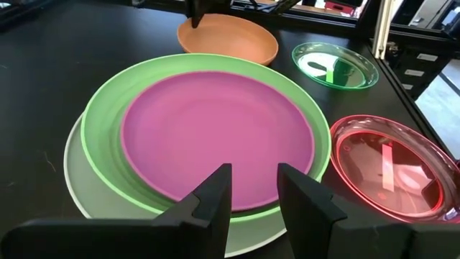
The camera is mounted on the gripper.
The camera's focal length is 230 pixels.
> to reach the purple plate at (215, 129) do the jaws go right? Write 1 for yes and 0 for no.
0
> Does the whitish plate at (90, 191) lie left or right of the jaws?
left
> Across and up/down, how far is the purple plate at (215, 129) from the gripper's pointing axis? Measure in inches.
Move the gripper 1.2 in left and 1.5 in down.
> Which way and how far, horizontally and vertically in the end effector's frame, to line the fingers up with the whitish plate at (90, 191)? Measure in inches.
You'd move 5.4 in left and 2.6 in down.
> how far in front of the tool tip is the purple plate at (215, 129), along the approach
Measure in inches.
That'd be 6.6 in.
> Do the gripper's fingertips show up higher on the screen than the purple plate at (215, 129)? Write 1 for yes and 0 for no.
0.
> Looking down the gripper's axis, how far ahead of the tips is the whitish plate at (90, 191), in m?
Looks like 0.081 m.
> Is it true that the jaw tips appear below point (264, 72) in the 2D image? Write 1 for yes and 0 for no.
1.
